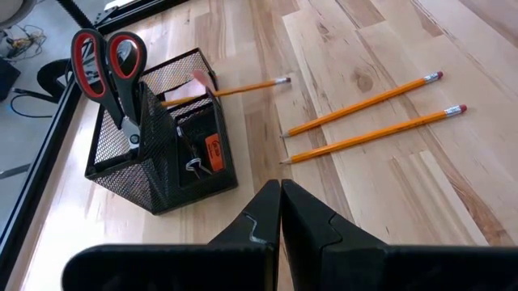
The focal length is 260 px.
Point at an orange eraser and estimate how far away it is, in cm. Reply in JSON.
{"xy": [213, 140], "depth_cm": 32.8}
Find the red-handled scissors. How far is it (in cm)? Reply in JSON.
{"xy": [126, 117], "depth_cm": 27.1}
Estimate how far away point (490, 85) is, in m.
0.265
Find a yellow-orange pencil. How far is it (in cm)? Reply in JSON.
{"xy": [457, 109], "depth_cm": 25.7}
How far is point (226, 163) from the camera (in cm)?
28.3
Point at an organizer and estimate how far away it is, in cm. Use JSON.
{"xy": [142, 173], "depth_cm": 24.2}
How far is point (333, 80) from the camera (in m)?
0.333
